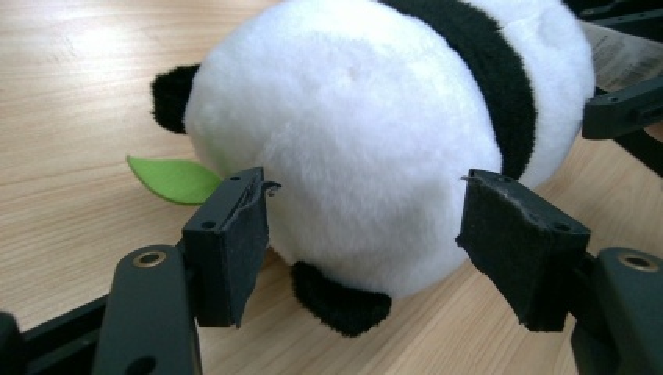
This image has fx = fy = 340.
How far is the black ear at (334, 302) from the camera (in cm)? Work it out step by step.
Actual span ≈ 4.0 cm
Endpoints: (292, 286), (381, 321)
Apparent span = √((381 - 292)² + (321 - 286)²) = 96 px
Depth = focal length · actual span / apparent span = 340 · 4.0 / 96 = 14.2 cm
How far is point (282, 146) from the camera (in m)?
0.123
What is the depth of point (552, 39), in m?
0.158
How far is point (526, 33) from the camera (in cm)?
15.2
